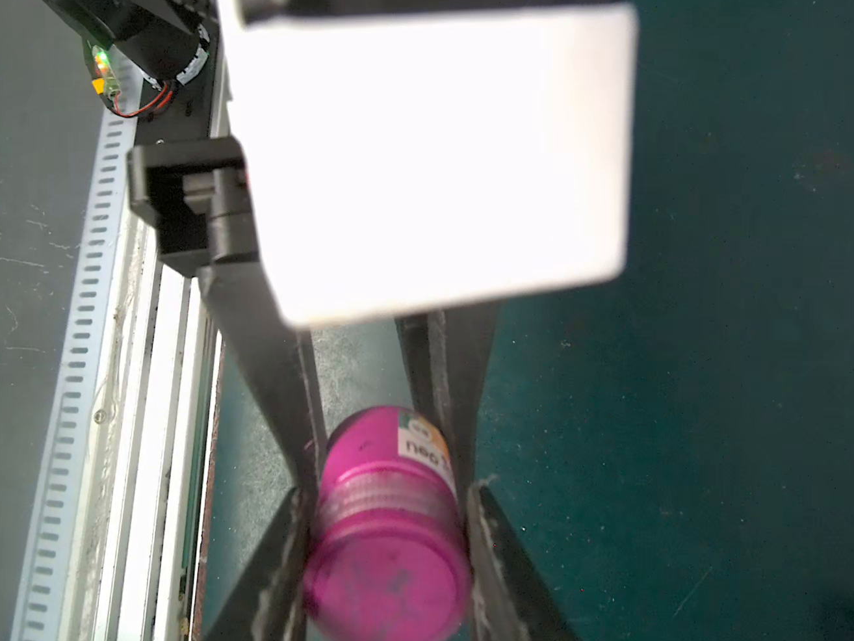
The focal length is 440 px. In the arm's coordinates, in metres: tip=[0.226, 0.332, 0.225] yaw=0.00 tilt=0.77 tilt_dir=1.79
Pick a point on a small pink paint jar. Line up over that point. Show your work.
Small pink paint jar: pixel (389, 566)
Going straight down, the gripper lands at: (380, 512)
Gap right in the picture: about 0.004 m
Gap up in the picture: about -0.006 m
Picture right, in the arm's axes = (cos(yaw), sin(yaw)) = (cos(0.00), sin(0.00)) = (1.000, 0.000)
Picture up, in the arm's axes = (-sin(yaw), cos(yaw)) = (0.000, 1.000)
Move = gap right * picture right + gap up * picture up = 0.004 * (1.000, 0.000) + (-0.006) * (0.000, 1.000) = (0.004, -0.006) m
Goal = tip + move = (0.226, 0.332) + (0.004, -0.006) = (0.230, 0.326) m
Length of the move = sqrt(0.004^2 + (-0.006)^2) = 0.007 m
Already lined up (within 0.02 m)? 0.007 < 0.02, so yes
